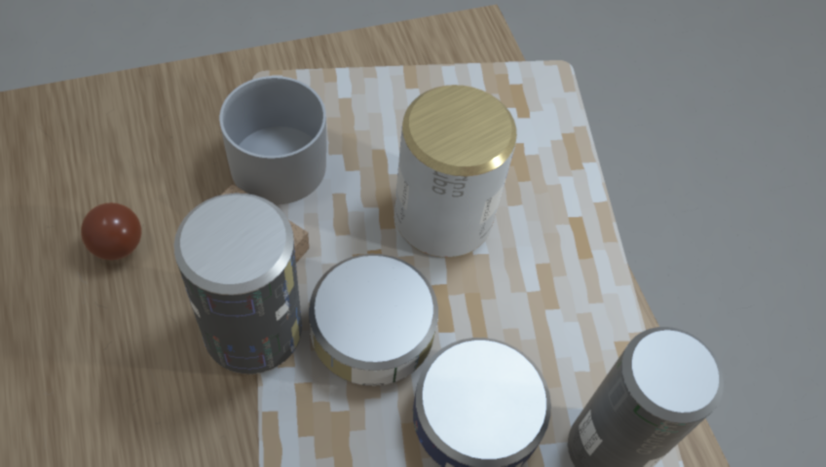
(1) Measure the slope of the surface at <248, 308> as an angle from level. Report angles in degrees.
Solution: ~90°
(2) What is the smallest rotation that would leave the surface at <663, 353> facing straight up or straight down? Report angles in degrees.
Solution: ~0°
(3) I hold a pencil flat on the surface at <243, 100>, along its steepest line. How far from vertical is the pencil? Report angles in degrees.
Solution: ~0°
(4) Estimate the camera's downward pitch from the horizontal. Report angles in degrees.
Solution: ~58°
